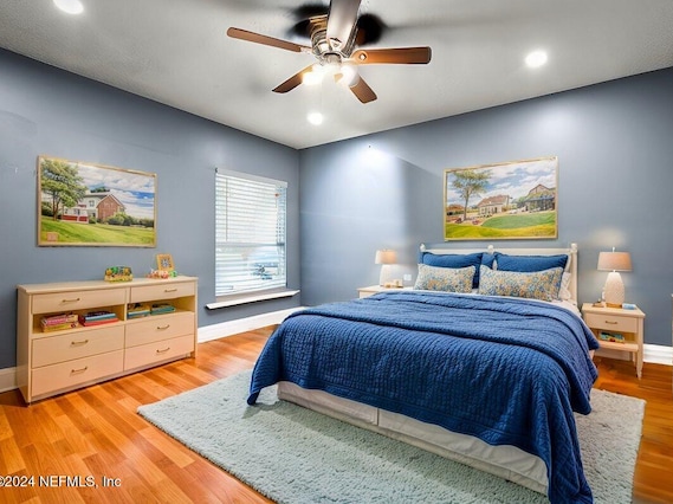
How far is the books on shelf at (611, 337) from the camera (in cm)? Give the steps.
Opposite edges: (597, 335), (625, 338)
Physical span ≈ 25.0 cm
Span in pixels = √((625 − 597)² + (338 − 335)²) = 28 px
Focal length ≈ 330 px
Depth = focal length × physical span / span in pixels = 330 × 25.0 / 28 = 294.6 cm
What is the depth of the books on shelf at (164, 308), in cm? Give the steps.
Opposite edges: (150, 309), (175, 308)
Physical span ≈ 24.6 cm
Span in pixels = √((175 − 150)² + (309 − 308)²) = 25 px
Depth = focal length × physical span / span in pixels = 330 × 24.6 / 25 = 324.7 cm
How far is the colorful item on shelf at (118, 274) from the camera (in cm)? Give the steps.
Opposite edges: (104, 274), (132, 273)
Physical span ≈ 26.0 cm
Span in pixels = √((132 − 104)² + (274 − 273)²) = 28 px
Depth = focal length × physical span / span in pixels = 330 × 26.0 / 28 = 306.4 cm
